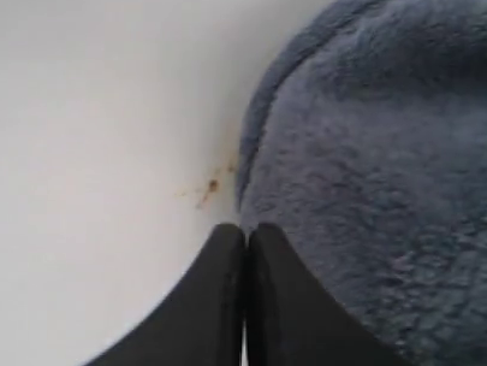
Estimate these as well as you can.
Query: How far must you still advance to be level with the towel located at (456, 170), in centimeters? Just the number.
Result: 2.3
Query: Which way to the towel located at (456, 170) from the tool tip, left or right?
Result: right
